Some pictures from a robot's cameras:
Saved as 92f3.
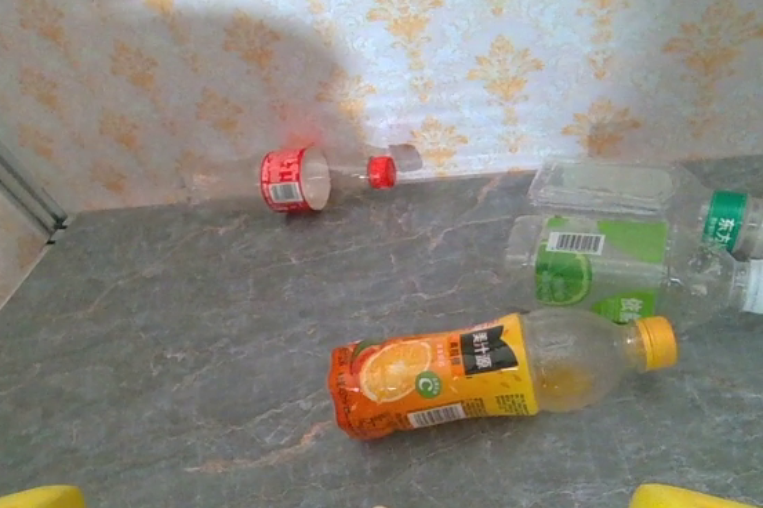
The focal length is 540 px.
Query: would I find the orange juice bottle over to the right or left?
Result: right
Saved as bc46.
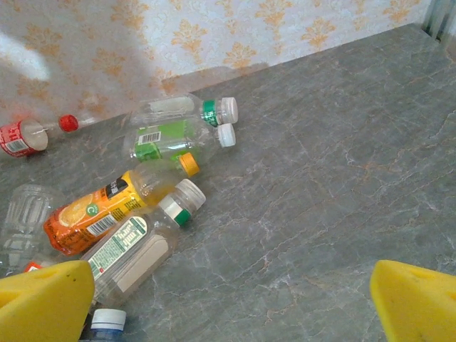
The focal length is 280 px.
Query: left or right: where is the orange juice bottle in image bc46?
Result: left
